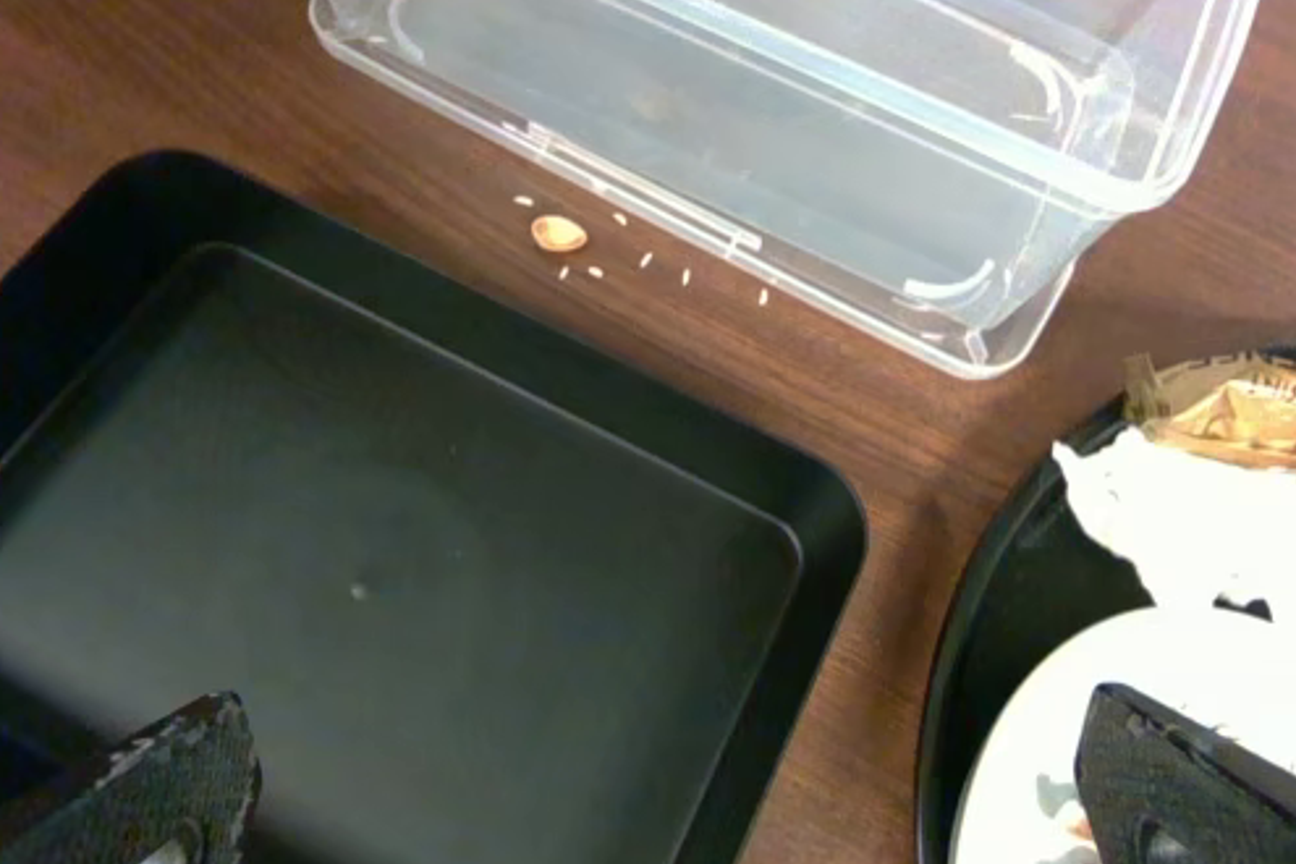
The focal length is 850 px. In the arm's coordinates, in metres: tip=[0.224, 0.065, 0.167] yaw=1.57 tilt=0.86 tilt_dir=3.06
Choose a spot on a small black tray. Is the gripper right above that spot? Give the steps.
Small black tray: at (244, 469)
Spot straight below the gripper: (617, 768)
Error right in the image ≈ -0.126 m
Error up in the image ≈ 0.091 m
Image right, in the arm's axes = (cos(yaw), sin(yaw)) = (cos(1.57), sin(1.57)) = (0.001, 1.000)
Image up, in the arm's axes = (-sin(yaw), cos(yaw)) = (-1.000, 0.001)
Move = error right × image right + error up × image up = -0.126 × (0.001, 1.000) + 0.091 × (-1.000, 0.001) = (-0.091, -0.126) m
Target = tip + move = (0.224, 0.065) + (-0.091, -0.126) = (0.133, -0.061) m
Length of the move = √((-0.091)² + (-0.126)²) = 0.155 m
Lined up (within 0.02 m)? 0.155 ≥ 0.02, so no
